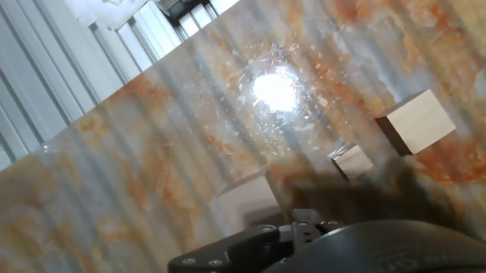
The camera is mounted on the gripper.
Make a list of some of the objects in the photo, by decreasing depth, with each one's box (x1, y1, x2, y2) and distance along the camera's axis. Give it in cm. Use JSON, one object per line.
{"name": "wooden block", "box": [330, 145, 374, 180], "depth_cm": 37.3}
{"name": "wooden block", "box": [376, 89, 456, 155], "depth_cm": 35.0}

